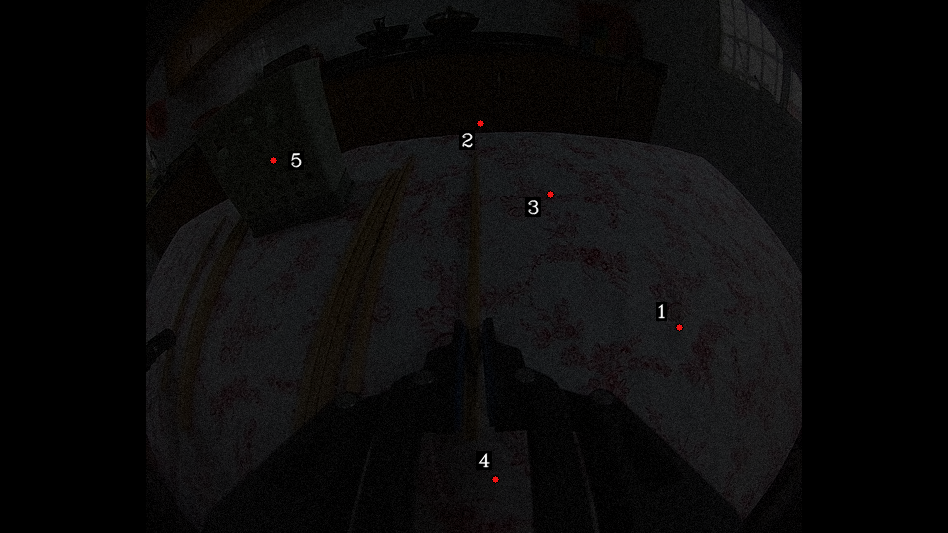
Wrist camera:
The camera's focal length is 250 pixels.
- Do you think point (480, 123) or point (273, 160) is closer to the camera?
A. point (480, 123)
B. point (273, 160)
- B
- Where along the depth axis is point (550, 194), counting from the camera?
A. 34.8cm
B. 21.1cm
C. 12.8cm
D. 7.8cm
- B
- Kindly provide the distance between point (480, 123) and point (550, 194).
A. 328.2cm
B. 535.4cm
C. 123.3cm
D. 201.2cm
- C
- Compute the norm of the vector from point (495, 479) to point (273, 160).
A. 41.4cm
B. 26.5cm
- B
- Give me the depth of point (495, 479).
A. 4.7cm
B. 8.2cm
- B
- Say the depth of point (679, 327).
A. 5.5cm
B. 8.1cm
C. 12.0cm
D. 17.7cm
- C
